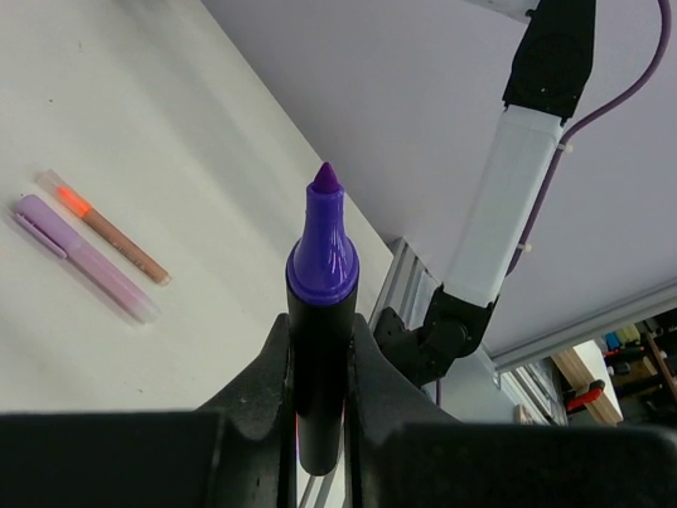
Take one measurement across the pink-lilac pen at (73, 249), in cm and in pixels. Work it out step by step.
Actual size ≈ 11.6 cm
Edge pixels: (19, 202), (154, 318)
Size in the image = √((154 - 19)² + (318 - 202)²) = 178 px
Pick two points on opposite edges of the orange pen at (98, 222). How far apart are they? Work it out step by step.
Actual size ≈ 12.0 cm
Edge pixels: (40, 174), (168, 280)
Size in the image = √((168 - 40)² + (280 - 174)²) = 166 px
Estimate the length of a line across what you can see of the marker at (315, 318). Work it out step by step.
Actual size ≈ 1.5 cm
Edge pixels: (289, 318), (353, 318)
Size in the image = 353 - 289 = 64 px
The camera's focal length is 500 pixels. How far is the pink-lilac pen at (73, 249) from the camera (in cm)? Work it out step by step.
Distance from the camera = focal length × actual size / size in the image = 500 × 11.6 / 178 = 32.6 cm
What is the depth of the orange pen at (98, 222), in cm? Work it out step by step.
Distance from the camera = focal length × actual size / size in the image = 500 × 12.0 / 166 = 36.1 cm
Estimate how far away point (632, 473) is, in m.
0.03
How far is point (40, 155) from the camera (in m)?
0.36
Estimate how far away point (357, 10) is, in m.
0.69
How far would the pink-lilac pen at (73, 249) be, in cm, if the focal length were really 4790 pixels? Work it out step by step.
Distance from the camera = focal length × actual size / size in the image = 4790 × 11.6 / 178 = 312.2 cm
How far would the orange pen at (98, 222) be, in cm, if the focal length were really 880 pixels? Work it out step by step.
Distance from the camera = focal length × actual size / size in the image = 880 × 12.0 / 166 = 63.6 cm
